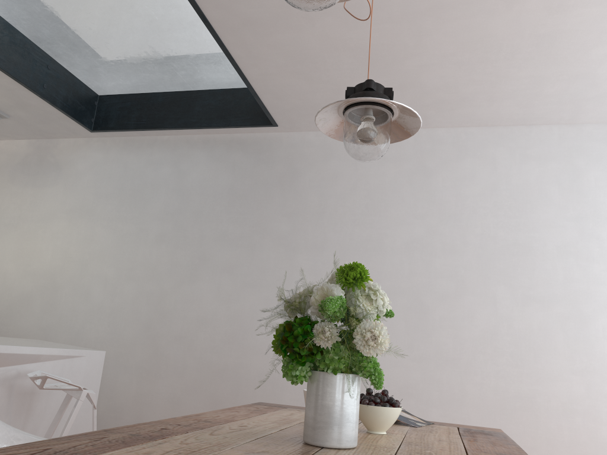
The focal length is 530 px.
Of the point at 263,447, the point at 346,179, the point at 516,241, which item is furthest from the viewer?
the point at 346,179

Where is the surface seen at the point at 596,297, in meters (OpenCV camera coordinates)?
(1.70, 0.41, 3.04)

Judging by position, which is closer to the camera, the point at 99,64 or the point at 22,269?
the point at 99,64

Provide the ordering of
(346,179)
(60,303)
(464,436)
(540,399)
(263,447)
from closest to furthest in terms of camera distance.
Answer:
(263,447) → (464,436) → (540,399) → (346,179) → (60,303)

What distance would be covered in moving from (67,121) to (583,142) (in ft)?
11.8

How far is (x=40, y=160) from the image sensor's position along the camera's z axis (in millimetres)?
4306

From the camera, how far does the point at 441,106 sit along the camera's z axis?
3252 mm

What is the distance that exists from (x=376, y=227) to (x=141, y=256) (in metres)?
1.72

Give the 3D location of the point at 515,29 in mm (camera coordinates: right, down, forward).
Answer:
(995, -931, 2467)

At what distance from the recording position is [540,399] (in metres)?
2.98

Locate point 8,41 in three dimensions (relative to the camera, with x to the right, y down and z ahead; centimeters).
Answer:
(-184, -116, 328)

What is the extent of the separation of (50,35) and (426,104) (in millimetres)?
2442

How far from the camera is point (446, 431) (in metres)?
1.74

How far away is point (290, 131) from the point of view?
3790mm

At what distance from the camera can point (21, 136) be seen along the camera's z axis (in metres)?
4.34

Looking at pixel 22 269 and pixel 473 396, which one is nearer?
pixel 473 396

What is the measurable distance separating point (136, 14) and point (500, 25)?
2.03 m

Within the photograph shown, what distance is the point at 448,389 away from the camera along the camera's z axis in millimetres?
3108

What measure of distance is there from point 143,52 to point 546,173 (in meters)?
2.72

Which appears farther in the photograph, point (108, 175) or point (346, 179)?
point (108, 175)

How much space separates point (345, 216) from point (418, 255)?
0.55m

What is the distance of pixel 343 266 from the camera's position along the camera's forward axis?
1.28 metres

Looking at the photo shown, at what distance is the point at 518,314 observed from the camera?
10.2 feet
